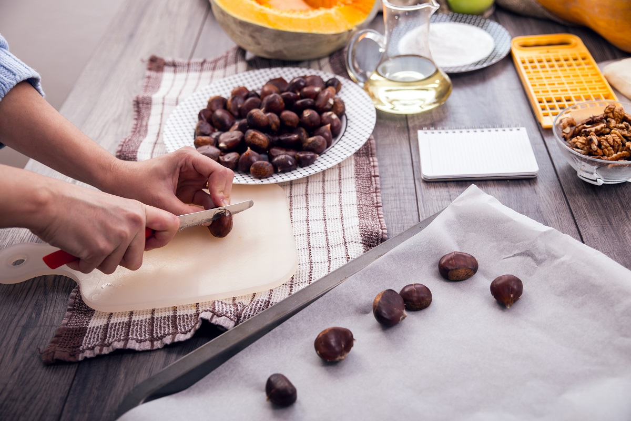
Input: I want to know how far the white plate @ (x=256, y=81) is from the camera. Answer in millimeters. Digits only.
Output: 1013
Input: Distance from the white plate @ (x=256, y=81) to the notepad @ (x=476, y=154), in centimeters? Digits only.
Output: 31.6
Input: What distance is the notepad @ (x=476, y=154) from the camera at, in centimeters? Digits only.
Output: 88.4
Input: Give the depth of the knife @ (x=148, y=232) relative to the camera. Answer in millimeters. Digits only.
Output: 733
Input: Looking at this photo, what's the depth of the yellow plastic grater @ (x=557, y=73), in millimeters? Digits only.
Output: 1003
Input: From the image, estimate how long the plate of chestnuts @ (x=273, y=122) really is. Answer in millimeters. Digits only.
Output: 255
